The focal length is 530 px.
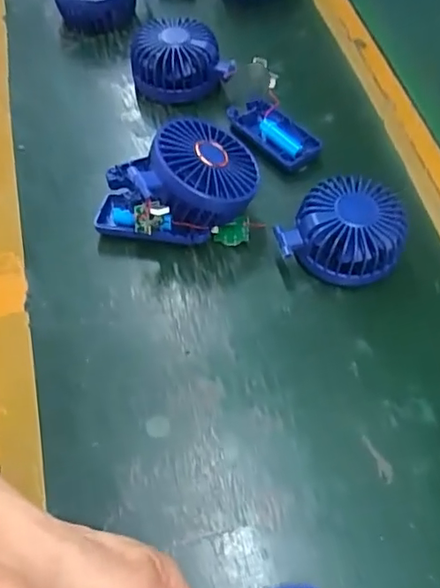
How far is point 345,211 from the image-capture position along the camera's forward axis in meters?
0.422

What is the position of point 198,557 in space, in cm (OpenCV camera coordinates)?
(-1.3, 16.2, 31.7)

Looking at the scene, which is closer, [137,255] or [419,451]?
[419,451]

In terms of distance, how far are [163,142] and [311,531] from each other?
30.0 cm

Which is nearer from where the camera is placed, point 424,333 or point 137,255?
point 424,333

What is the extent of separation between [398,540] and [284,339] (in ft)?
0.523

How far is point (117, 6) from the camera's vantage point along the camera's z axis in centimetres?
61.4

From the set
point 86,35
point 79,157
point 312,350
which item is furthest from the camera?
point 86,35

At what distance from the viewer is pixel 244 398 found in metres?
0.377

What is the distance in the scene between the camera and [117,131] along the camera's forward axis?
535 millimetres

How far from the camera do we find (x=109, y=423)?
36.4 centimetres

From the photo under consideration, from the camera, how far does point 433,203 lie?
1.571ft

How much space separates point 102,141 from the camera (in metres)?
0.524

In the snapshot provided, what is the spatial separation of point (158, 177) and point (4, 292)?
0.153 metres

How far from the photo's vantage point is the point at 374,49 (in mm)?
601

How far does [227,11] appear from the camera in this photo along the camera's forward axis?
0.715 m

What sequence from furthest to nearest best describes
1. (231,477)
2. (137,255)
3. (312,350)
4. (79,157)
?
(79,157) > (137,255) > (312,350) > (231,477)

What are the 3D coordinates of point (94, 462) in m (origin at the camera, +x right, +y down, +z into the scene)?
(-0.084, 0.113, 0.349)

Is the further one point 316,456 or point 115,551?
point 316,456

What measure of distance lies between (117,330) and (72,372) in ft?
0.152

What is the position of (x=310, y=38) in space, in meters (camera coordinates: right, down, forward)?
(0.104, -0.290, 0.636)

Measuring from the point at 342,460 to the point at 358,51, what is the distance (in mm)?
457

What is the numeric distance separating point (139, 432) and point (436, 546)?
0.677 ft
